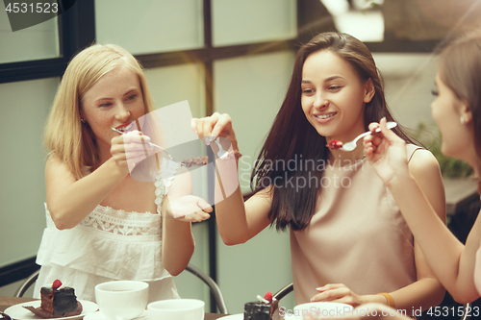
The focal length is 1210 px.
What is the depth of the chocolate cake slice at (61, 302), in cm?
207.9
